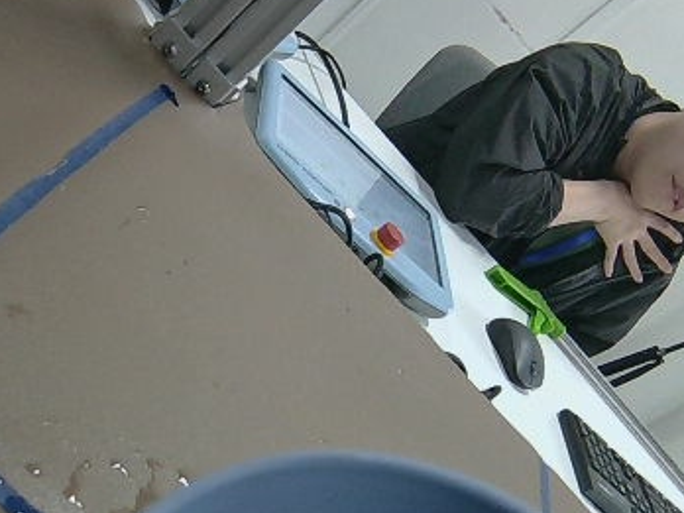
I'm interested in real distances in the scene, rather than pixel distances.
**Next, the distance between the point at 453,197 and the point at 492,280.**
0.13 meters

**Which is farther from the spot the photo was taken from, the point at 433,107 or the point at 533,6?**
The point at 533,6

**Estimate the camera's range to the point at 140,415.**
0.37 meters

